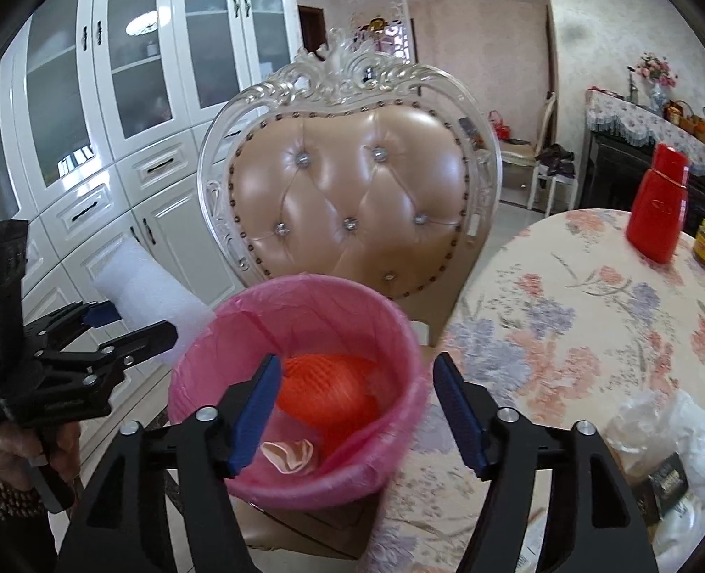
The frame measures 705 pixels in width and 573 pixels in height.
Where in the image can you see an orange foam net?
(327, 393)

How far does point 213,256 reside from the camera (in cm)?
127.8

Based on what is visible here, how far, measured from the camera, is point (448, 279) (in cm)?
53.7

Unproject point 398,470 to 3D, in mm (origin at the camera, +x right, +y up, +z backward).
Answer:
(36, -144, -185)

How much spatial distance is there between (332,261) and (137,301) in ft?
1.184

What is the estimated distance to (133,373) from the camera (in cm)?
103.1

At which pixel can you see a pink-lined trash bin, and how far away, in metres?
(402, 334), 0.238 metres

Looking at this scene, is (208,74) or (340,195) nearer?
(340,195)

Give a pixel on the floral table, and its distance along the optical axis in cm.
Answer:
(584, 316), 26.5 cm

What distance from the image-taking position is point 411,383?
0.199m

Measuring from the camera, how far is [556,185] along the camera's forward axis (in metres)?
1.795

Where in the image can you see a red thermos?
[659,219]

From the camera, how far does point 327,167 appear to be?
422 mm

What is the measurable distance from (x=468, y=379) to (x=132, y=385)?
1496 millimetres

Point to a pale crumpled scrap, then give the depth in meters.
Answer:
(289,453), 0.293 meters

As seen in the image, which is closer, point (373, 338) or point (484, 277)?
point (373, 338)

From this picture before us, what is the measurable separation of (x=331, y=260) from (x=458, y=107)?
352 millimetres

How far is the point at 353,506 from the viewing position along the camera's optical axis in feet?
0.957

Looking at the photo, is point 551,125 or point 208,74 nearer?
point 208,74

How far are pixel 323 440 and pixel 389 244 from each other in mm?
325

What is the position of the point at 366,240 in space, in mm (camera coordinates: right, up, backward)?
(23, 78, -474)

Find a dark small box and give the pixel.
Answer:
(666, 480)

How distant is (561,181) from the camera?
165.4cm
